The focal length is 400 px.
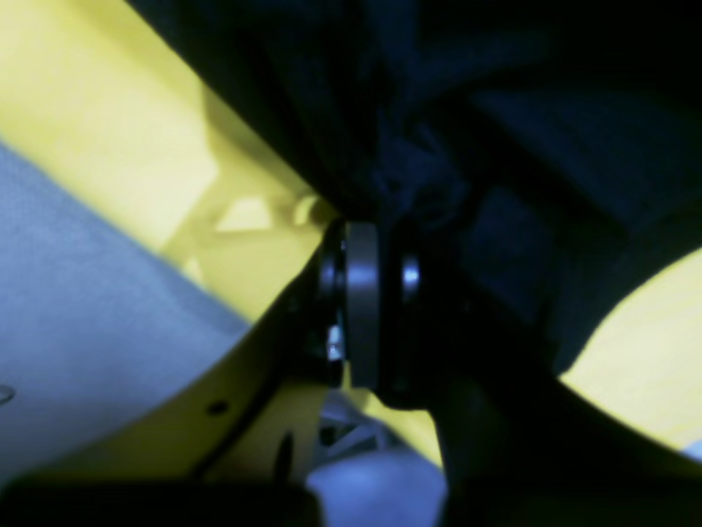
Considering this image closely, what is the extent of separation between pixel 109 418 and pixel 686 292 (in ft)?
0.834

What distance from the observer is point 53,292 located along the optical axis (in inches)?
5.12

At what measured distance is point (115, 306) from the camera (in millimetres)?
136

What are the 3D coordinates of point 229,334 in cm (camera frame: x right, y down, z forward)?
(-4.4, 2.6, 15.0)

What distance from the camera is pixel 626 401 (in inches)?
8.70

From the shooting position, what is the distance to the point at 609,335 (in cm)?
18.0

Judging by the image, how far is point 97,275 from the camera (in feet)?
0.419

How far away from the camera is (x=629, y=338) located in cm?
18.4

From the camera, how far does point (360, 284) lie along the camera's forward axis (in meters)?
0.090

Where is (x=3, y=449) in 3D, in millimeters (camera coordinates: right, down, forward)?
(-150, 80, 181)

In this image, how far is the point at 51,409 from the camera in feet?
0.549

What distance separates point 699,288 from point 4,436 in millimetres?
305

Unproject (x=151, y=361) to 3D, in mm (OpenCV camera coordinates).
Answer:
(-75, 37, 155)

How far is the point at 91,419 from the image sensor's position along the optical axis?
17.4 cm

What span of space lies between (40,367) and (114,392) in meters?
0.027
